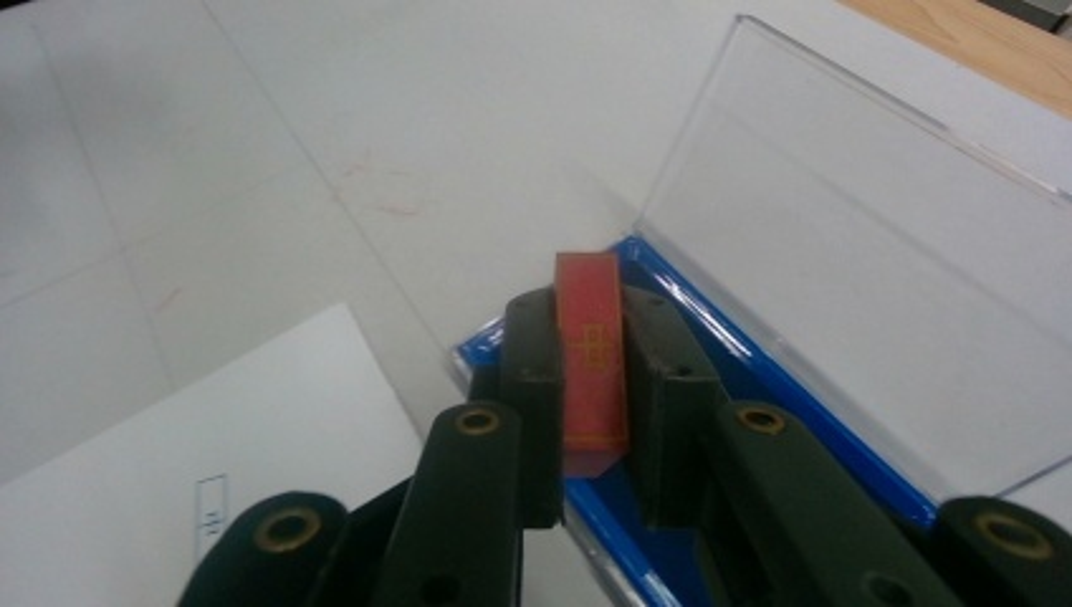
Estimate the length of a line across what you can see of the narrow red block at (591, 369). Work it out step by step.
Actual span ≈ 4.0 cm
Edge pixels: (586, 253), (596, 475)
Apparent span = sqrt((596 - 586)^2 + (475 - 253)^2) = 222 px
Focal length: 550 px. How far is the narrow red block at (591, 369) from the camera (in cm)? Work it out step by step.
Depth = focal length * actual span / apparent span = 550 * 4.0 / 222 = 9.9 cm
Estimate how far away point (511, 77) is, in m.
0.294
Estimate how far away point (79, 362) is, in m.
0.215
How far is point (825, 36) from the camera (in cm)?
30.5
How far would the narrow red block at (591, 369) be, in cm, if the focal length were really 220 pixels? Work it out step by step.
Depth = focal length * actual span / apparent span = 220 * 4.0 / 222 = 4.0 cm
